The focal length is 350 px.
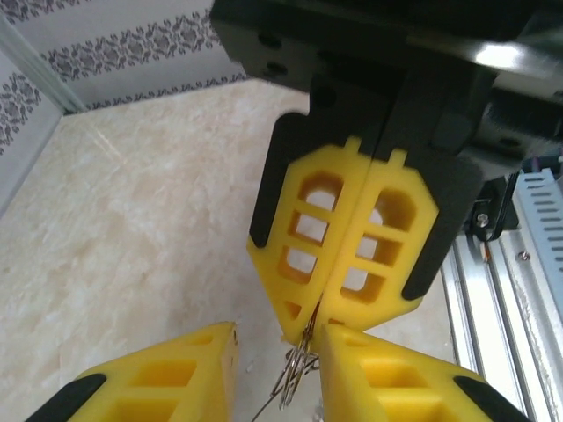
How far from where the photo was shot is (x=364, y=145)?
8.6cm

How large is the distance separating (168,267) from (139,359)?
15.69 inches

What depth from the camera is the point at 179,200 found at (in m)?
0.513

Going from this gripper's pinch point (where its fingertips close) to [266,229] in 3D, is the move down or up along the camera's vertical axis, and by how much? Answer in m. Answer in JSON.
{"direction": "up", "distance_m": 0.030}

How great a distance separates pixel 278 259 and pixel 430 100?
56mm

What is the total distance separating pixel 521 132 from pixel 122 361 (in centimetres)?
11.8

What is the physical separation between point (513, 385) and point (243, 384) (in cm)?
24.0

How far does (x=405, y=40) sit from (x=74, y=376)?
1.570ft

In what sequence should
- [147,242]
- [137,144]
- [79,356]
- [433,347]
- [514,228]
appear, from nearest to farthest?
1. [433,347]
2. [514,228]
3. [79,356]
4. [147,242]
5. [137,144]

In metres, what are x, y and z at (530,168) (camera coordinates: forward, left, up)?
(0.389, -0.289, 0.052)

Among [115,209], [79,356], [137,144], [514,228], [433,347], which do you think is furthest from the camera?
[137,144]

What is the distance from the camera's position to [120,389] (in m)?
0.061

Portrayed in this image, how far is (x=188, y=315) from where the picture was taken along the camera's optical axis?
1.331 ft

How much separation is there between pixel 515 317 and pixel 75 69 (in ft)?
2.875

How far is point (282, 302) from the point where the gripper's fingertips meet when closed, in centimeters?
1.1

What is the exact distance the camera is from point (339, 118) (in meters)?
0.086

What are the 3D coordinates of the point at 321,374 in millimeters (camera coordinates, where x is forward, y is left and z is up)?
(91, -12, -42)

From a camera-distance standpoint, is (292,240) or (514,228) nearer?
(292,240)

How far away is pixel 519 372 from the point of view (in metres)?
0.290

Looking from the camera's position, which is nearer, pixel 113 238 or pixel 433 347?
pixel 433 347

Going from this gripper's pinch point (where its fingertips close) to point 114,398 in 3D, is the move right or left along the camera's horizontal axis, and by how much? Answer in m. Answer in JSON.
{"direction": "left", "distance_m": 0.028}

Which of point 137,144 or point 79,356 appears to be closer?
point 79,356

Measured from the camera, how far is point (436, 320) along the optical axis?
329mm

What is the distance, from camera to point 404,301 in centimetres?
9.3

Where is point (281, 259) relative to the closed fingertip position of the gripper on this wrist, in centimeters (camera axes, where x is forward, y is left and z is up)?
(0.7, -0.1, 2.1)

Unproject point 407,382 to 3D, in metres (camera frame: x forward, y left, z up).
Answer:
(0.071, -0.027, -0.035)

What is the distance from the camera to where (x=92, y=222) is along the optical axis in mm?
539
